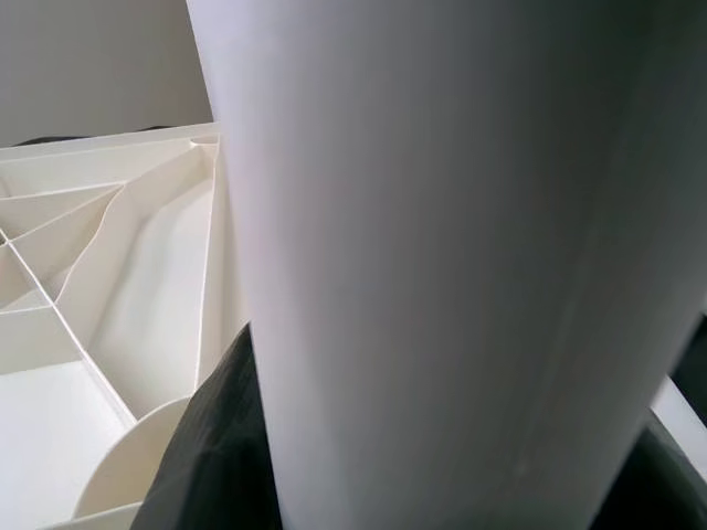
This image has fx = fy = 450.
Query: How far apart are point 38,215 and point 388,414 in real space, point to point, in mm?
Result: Around 405 millimeters, point to point.
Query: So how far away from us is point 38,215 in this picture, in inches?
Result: Around 14.2 inches.
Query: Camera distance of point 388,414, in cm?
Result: It's roughly 5.6 centimeters from the lens.
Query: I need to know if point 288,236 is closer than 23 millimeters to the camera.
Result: no
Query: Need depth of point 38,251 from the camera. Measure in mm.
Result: Maybe 315 millimeters.
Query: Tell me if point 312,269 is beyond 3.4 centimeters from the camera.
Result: yes
